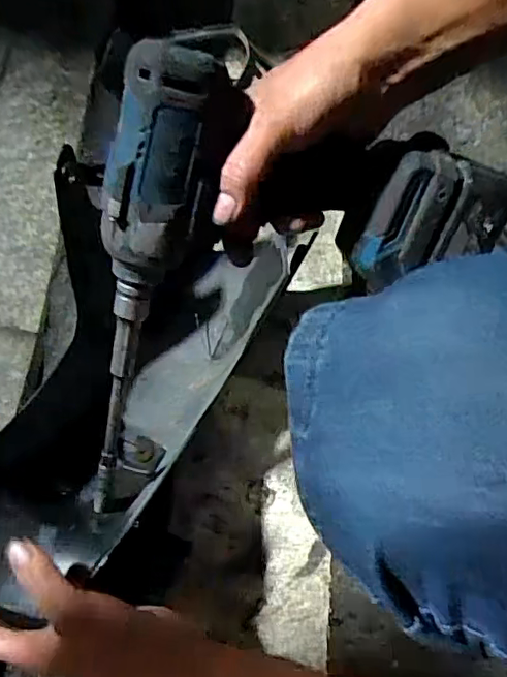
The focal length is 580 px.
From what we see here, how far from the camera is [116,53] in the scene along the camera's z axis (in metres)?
0.457

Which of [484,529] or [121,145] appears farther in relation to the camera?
[121,145]

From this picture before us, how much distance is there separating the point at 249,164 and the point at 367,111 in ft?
0.248

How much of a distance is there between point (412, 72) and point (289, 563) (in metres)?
0.399

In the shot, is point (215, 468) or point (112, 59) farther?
point (215, 468)

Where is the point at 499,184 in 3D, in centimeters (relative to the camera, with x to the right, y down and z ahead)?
(15.1, -9.4, 38.7)

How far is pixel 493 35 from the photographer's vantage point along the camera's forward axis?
33.9 centimetres

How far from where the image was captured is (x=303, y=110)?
341mm

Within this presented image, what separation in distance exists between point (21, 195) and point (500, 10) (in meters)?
0.514

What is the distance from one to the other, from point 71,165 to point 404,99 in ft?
0.813

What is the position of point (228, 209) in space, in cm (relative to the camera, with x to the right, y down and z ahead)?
(-1.6, -7.5, 35.5)

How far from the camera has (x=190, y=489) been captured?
534 mm

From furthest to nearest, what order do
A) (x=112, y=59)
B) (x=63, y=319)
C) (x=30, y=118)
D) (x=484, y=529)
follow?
(x=30, y=118) → (x=63, y=319) → (x=112, y=59) → (x=484, y=529)

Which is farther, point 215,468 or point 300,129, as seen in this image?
point 215,468

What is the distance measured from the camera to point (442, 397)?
16.8 cm

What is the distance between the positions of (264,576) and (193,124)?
1.261ft

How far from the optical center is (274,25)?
789 mm

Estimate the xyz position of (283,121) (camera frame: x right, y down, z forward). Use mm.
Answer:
(15, -120, 342)

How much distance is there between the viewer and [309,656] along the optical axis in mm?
492

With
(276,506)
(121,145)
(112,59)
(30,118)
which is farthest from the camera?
(30,118)

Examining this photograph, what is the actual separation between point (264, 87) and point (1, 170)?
0.441m

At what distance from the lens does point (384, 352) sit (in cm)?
18.6

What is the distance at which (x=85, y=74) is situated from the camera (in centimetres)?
74.6
